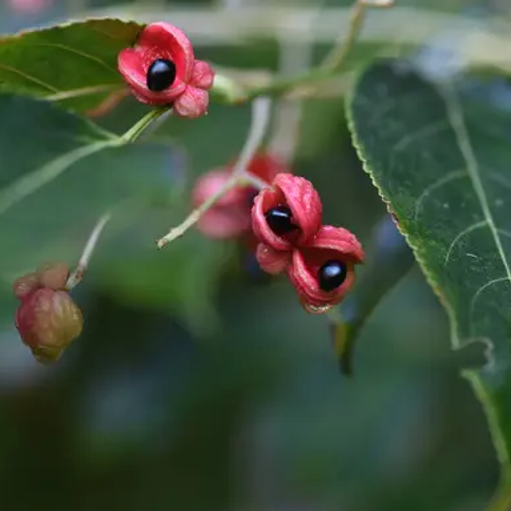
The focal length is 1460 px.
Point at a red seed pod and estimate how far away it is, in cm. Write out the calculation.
Position in the image: (167, 71)
Edges: (136, 41), (206, 109)
Size in the image = √((206 - 136)² + (109 - 41)²) = 98 px
Real size ≈ 1.2 cm
Depth = focal length × real size / size in the image = 1460 × 1.2 / 98 = 17.9 cm
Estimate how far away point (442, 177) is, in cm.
19.1
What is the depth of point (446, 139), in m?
0.204
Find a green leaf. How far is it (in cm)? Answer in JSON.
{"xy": [489, 238], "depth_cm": 18.1}
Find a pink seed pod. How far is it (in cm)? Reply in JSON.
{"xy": [48, 322], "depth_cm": 17.2}
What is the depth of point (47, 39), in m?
0.182
